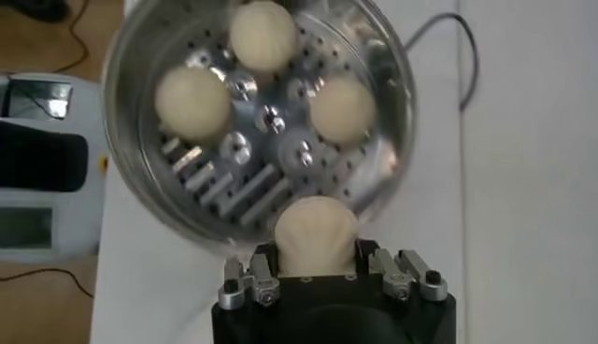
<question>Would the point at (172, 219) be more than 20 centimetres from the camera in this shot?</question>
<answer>yes</answer>
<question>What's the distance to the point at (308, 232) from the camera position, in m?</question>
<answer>0.221 metres</answer>
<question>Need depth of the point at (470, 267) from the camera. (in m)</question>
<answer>0.543 metres</answer>
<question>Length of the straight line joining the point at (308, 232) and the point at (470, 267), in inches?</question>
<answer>17.8 inches</answer>
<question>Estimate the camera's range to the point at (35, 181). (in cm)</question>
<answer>82.0 centimetres</answer>
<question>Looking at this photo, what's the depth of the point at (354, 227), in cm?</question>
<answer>22.8 centimetres</answer>
